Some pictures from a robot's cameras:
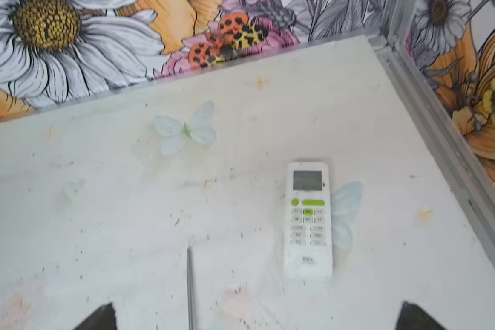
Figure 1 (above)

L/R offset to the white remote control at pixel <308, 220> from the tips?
Right: 6.6 centimeters.
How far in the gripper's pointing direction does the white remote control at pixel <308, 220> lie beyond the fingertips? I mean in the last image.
21.8 centimeters.
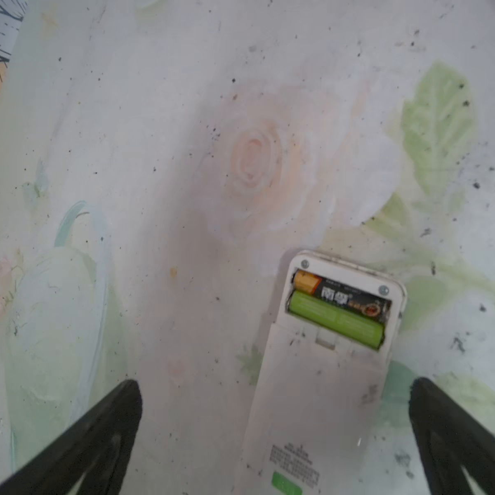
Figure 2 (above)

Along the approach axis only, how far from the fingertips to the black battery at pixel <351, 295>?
4.1 centimeters.
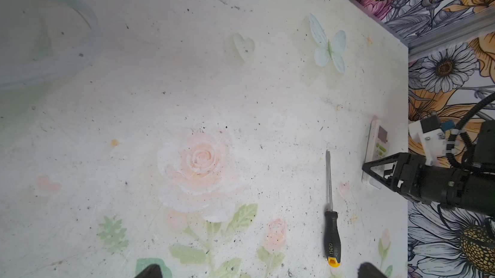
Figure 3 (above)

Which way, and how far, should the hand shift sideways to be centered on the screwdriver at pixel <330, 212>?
Right: 12.7 centimeters.
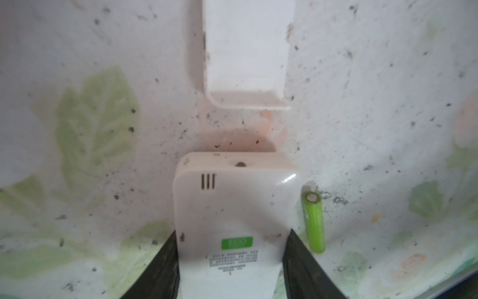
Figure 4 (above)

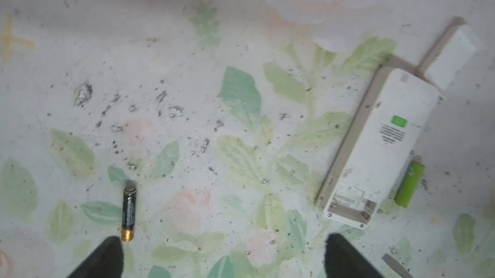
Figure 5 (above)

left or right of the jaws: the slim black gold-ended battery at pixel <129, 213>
Left.
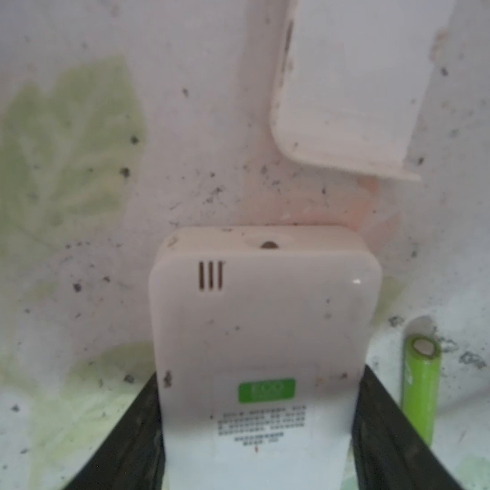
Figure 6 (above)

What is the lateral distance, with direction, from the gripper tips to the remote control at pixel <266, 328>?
Right: 0.2 centimeters.
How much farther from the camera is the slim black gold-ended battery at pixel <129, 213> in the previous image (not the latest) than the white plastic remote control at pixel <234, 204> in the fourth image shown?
14.2 centimeters.
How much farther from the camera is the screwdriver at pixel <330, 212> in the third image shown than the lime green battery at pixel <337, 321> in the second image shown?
23.1 centimeters.
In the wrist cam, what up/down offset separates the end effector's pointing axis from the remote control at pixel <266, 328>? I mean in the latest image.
Up: 3.4 centimeters.
